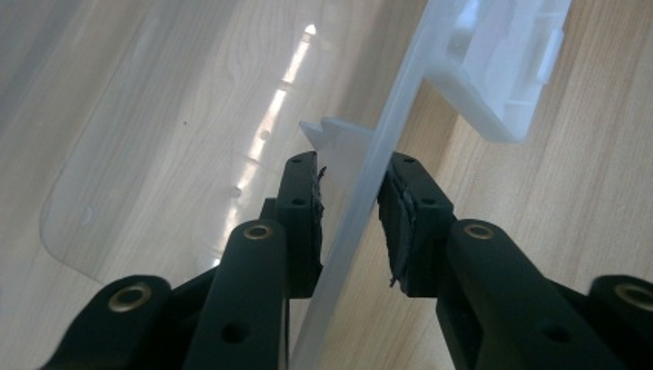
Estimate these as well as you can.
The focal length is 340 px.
The range from the camera to the surface at (599, 319) is 5.7 cm.
The estimated depth of the surface at (281, 97) from the camera is 18.4 cm.
The scene depth at the surface at (88, 236) is 18.4 cm.
The scene depth at the surface at (375, 247) is 16.1 cm.
Measured point to point, the surface at (375, 247) and the surface at (82, 36) are 22.5 cm apart.
